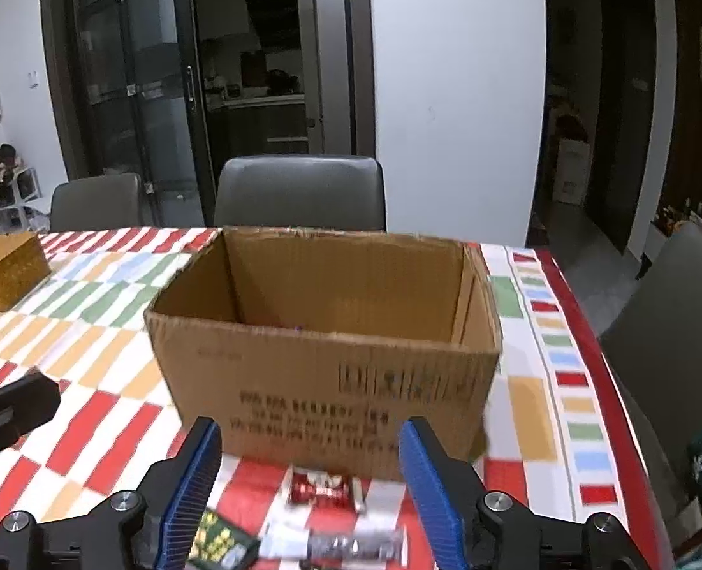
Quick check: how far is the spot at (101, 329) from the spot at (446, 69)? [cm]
123.6 cm.
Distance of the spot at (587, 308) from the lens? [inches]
69.8 in.
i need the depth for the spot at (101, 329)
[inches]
18.1 in.
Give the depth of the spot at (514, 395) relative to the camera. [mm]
368 mm.
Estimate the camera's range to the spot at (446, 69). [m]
1.149 m.
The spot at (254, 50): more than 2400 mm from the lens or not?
Yes.
